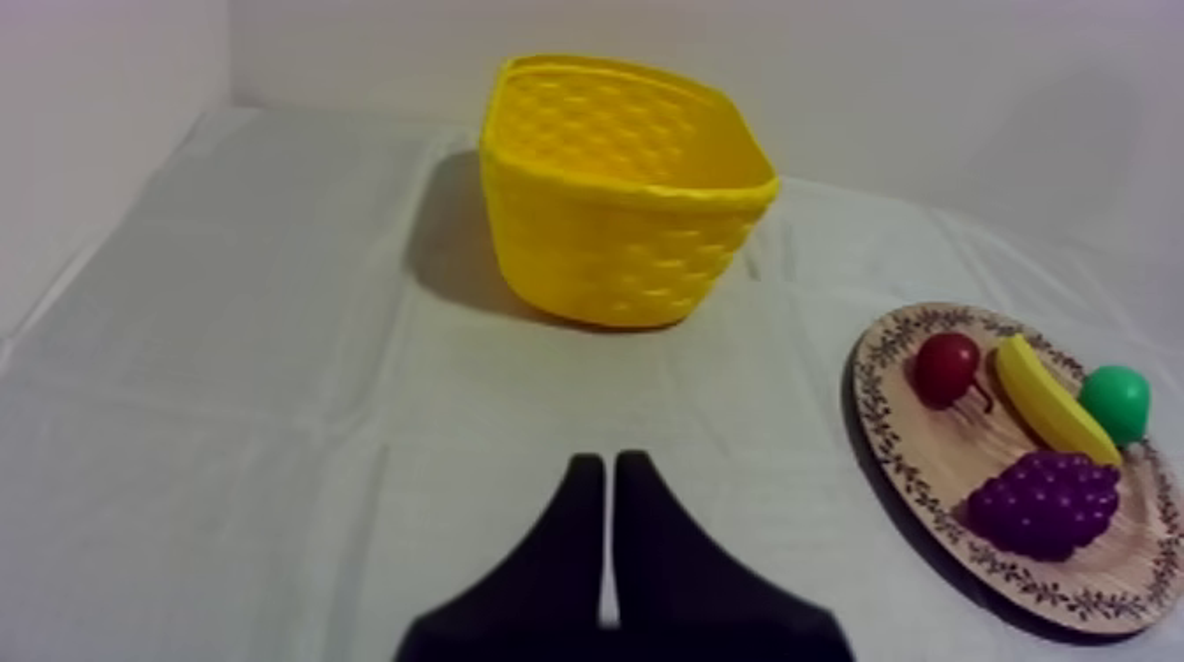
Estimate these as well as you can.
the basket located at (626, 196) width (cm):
17.2
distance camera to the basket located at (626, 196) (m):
0.372
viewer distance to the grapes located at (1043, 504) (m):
0.330
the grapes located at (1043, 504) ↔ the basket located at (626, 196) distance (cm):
30.8
